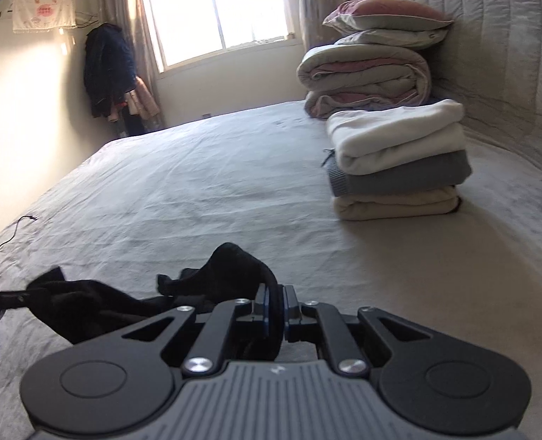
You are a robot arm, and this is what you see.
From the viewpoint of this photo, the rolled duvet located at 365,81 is 82cm away.
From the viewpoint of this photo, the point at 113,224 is 52cm away.
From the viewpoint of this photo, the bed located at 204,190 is 56cm away.
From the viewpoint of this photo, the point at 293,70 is 218cm away.
